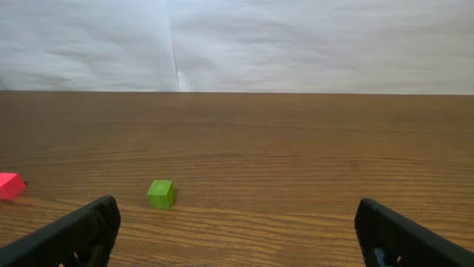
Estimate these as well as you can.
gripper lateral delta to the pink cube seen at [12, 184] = left 32.5 centimetres
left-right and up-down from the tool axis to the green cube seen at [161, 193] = left 9.8 centimetres and down 13.8 centimetres
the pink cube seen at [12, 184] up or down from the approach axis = down
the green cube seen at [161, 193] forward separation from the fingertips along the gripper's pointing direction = 16.2 centimetres
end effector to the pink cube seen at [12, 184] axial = 19.2 centimetres
